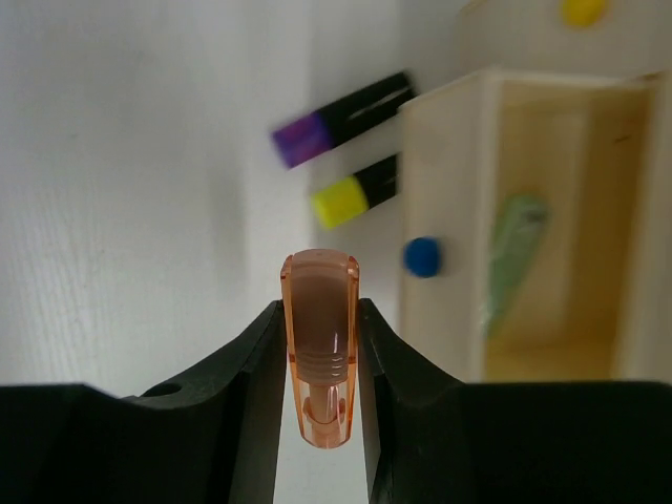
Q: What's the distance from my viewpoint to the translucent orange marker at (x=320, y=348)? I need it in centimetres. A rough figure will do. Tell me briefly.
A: 14 cm or so.
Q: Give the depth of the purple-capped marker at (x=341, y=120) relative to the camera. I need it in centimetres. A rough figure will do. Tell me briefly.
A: Approximately 27 cm.
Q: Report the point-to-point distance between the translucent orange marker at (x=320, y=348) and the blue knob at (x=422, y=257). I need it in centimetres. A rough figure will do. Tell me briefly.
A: Close to 7 cm.
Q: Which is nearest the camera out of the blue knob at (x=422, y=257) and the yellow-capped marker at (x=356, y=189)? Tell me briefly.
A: Looks like the blue knob.
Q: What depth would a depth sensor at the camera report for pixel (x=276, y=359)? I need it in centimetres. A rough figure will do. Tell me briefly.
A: Approximately 11 cm.
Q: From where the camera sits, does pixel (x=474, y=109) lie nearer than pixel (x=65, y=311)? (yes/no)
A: Yes.
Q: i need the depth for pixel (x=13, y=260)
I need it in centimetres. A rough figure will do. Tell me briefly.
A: The camera is 25 cm from pixel (x=13, y=260).
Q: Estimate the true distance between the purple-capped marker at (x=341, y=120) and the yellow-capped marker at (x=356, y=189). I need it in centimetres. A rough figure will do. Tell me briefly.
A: About 5 cm.
